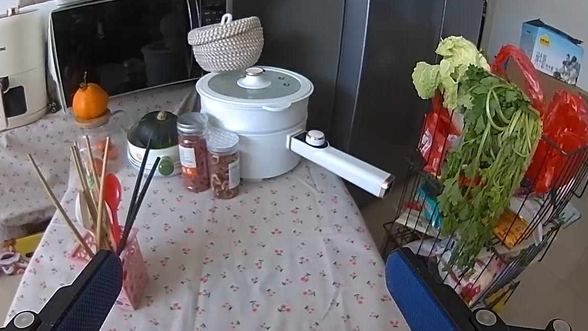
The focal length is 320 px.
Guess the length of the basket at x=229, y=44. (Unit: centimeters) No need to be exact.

Somewhere around 16 centimeters.

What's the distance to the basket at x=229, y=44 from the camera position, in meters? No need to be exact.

It's 0.62 meters away.

